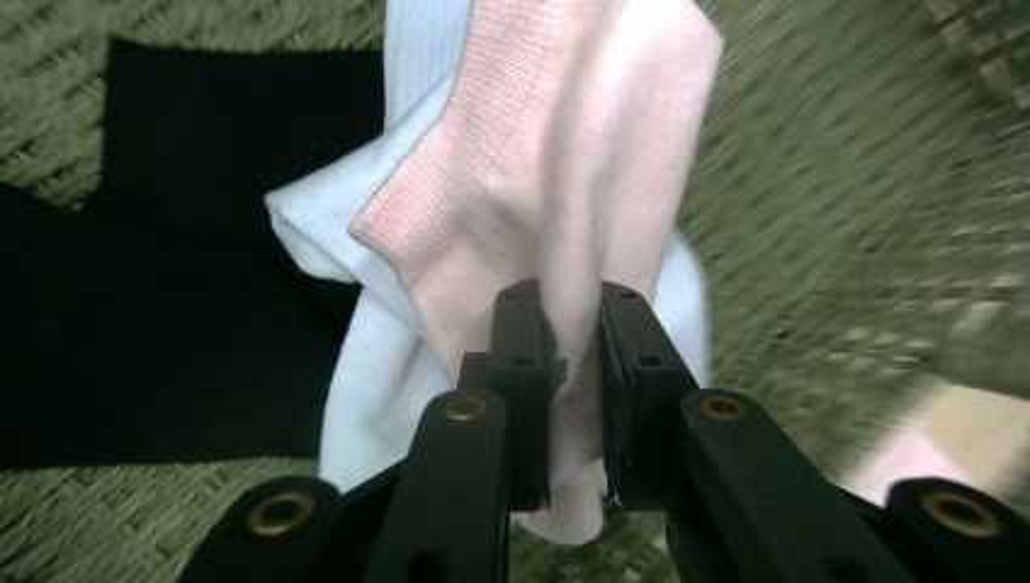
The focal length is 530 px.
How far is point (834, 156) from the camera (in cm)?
20.5
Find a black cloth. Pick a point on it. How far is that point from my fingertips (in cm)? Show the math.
Where the fingertips would meet: pixel (560, 326), depth ≈ 11.4 cm
Black cloth: pixel (173, 334), depth ≈ 13.6 cm
Ahead = object depth - fingertip depth = 13.6 - 11.4 = 2.2 cm
Right of the fingertips ≈ -9.8 cm
Down from the fingertips ≈ 0.3 cm
Straight-line distance = √(ahead² + right² + down²) = √(2.2² + (-9.8)² + 0.3²) = 10.0 cm
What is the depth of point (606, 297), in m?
0.096
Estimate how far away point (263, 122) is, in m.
0.151
